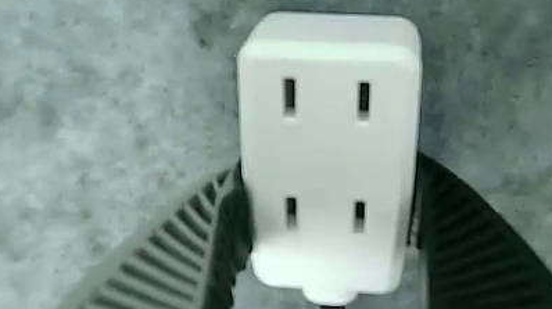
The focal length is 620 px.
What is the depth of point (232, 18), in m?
0.119
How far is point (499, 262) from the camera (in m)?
0.096
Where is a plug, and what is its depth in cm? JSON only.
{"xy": [329, 82], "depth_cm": 10.3}
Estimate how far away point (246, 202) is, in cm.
11.5
